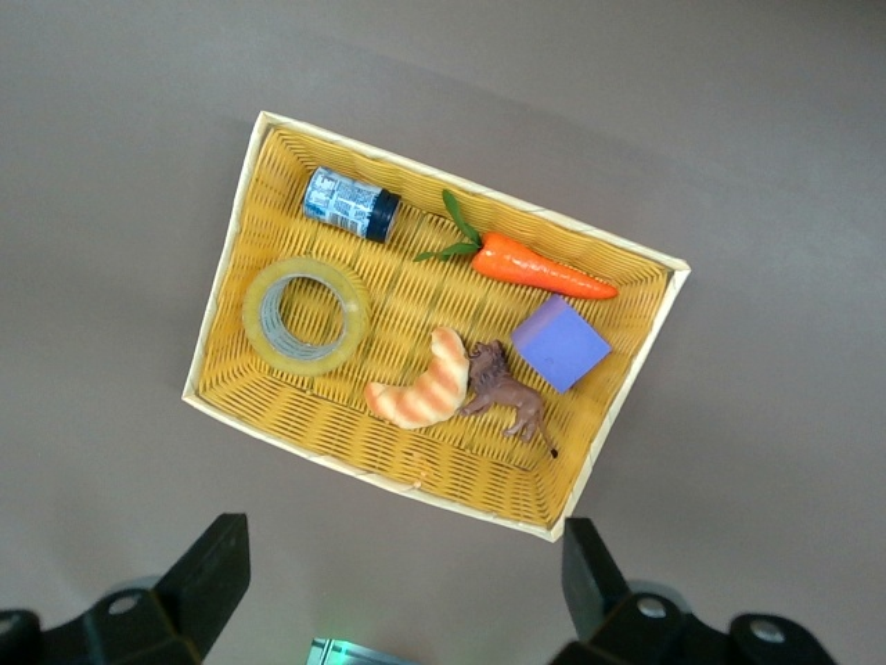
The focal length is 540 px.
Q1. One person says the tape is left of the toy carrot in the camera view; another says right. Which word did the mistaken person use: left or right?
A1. right

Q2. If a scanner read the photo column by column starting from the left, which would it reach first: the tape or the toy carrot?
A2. the tape

